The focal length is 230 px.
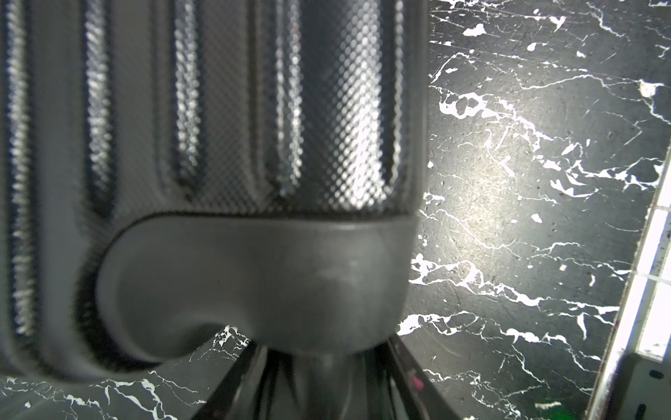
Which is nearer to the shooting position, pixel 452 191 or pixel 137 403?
pixel 452 191

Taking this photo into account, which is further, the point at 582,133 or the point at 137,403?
the point at 137,403

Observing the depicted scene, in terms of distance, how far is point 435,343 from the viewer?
0.24 meters

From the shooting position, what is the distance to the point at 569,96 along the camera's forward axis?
223 mm

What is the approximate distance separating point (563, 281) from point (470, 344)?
10.4 cm

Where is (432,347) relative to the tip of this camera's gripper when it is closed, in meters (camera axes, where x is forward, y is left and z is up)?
(0.148, -0.107, -0.087)

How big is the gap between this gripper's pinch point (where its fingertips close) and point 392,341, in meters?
0.03

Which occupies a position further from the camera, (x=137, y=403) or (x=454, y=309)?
(x=137, y=403)

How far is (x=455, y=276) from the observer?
23.9 cm

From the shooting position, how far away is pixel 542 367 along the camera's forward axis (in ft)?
0.75

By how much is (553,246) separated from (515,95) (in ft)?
0.47

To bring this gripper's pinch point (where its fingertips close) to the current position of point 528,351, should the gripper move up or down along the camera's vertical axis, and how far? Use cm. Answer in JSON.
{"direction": "down", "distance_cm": 8.4}

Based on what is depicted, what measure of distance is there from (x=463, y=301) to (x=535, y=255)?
80mm

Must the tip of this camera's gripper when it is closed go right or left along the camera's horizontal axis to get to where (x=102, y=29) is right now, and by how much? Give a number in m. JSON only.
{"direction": "left", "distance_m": 0.053}

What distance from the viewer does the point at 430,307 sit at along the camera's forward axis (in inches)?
9.56

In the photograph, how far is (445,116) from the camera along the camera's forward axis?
23.9cm

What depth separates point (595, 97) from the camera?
0.22 m

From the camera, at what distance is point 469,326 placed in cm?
23.8

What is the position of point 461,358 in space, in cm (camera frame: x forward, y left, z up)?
(23.9, -13.5, -14.6)

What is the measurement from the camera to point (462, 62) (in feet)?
0.77

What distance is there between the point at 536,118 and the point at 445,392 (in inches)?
10.70

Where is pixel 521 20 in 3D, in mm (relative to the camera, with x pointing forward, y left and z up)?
(228, -187, 167)

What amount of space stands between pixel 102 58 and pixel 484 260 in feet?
0.95

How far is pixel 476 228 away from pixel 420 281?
76mm

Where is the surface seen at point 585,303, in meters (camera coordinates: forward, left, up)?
(0.223, -0.244, -0.088)
